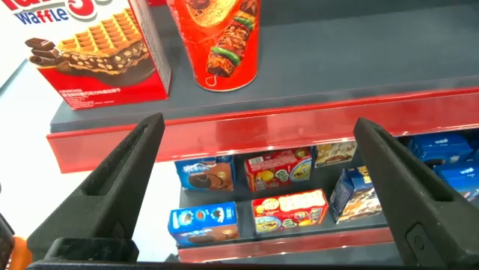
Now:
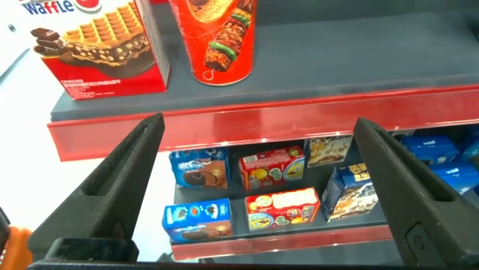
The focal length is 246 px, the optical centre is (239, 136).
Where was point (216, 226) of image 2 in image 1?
[223, 230]
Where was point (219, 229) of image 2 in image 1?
[226, 233]
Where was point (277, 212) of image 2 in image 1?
[284, 215]
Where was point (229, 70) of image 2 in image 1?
[233, 75]
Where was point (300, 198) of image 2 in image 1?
[308, 200]
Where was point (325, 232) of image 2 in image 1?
[334, 234]
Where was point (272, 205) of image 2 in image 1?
[278, 208]
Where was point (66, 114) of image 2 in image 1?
[65, 125]
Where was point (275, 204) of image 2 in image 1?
[282, 207]
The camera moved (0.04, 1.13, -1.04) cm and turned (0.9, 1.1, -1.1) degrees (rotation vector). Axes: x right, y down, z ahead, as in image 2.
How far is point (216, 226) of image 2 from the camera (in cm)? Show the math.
Same point in image 1: (223, 230)
Lens distortion: small
Corrected for the turn = (223, 230) rotated by (-0.9, -1.1, 1.1) degrees = (216, 234)
Disparity in y = 234 - 226 = 8 px, too small to triangulate
Depth ≈ 45.6 cm
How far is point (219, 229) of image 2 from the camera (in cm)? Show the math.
Same point in image 1: (226, 233)
Lens distortion: small
Corrected for the turn = (226, 233) rotated by (-0.9, -1.1, 1.1) degrees = (219, 237)
Disparity in y = 237 - 229 = 8 px, too small to triangulate
Depth ≈ 46.6 cm
